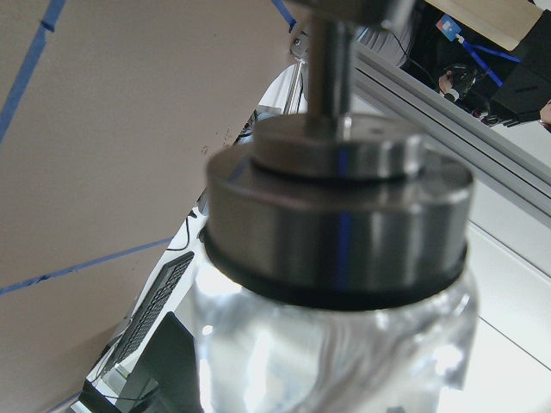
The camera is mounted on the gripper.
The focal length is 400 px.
- in the picture how much farther away the spot at [531, 70] is than the spot at [478, 121]
In inches, please. Answer in JSON.
- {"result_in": 20.6}
- Tell me the distance from the viewpoint to the spot at [209, 27]. In inches, please. Answer in JSON.
- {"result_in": 15.9}
- distance camera the spot at [268, 62]
In inches, please. Answer in JSON.
- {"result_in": 22.4}
- Looking at this photo, what's the depth of the spot at [205, 30]? In inches, please. Answer in JSON.
- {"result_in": 15.9}
- does the spot at [36, 298] exceed 28 inches in distance from the camera
Answer in JSON.
- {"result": false}
- Looking at this photo, what's the depth of the spot at [64, 239]? In inches, please. Answer in JSON.
- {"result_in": 17.0}
